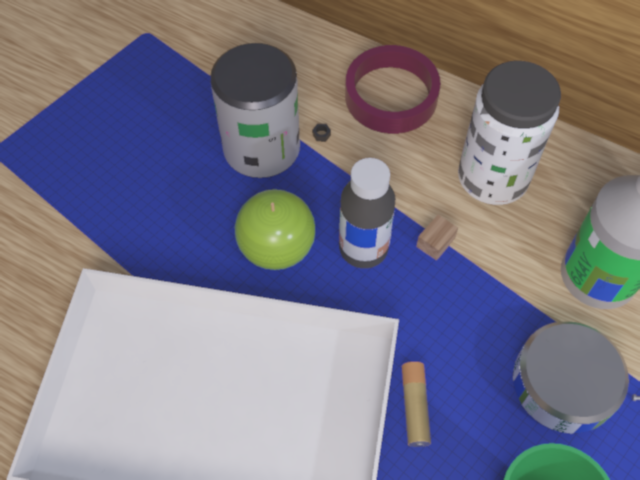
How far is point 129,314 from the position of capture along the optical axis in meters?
0.691

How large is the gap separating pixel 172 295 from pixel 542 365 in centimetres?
30.9

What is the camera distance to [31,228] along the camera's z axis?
2.420 ft

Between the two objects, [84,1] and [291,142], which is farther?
[84,1]

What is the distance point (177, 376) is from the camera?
663 mm

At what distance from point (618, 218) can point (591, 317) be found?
121mm

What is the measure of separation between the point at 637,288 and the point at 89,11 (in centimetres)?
62.2

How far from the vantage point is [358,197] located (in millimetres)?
633

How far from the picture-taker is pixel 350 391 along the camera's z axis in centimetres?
65.6

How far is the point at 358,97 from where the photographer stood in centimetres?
78.0

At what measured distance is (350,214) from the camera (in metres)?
0.646

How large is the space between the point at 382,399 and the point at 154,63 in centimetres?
42.3

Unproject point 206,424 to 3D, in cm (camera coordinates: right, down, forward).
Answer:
(-9.1, 14.8, 64.3)

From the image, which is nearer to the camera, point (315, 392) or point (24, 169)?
point (315, 392)

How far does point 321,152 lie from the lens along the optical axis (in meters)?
0.778

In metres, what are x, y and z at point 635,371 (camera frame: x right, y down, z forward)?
(0.262, 0.109, 0.669)

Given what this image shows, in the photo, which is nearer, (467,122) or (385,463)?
(385,463)

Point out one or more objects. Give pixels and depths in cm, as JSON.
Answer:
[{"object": "bottle", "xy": [366, 214], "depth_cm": 64.0}]
